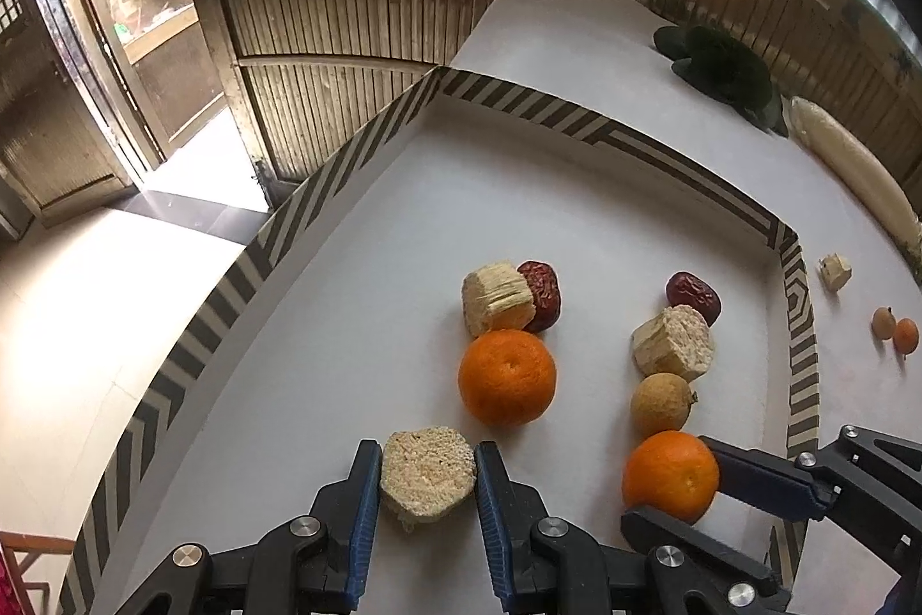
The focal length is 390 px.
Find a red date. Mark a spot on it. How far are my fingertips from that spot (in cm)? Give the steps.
Where the fingertips would meet: pixel (424, 463), depth ~ 13.1 cm
Red date: pixel (543, 295), depth ~ 13.5 cm
Forward = object depth - fingertip depth = 13.5 - 13.1 = 0.4 cm
Right of the fingertips ~ 4.2 cm
Down from the fingertips ~ -5.8 cm
Straight-line distance = sqrt(forward**2 + right**2 + down**2) = sqrt(0.4**2 + 4.2**2 + (-5.8)**2) = 7.2 cm
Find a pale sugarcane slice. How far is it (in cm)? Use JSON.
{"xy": [428, 477], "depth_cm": 10.7}
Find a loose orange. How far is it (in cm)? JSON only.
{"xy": [508, 376], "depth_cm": 11.3}
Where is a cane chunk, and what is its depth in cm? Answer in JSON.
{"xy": [496, 298], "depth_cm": 12.4}
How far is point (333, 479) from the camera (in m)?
0.125
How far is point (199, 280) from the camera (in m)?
1.107
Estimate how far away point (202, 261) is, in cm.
113.4
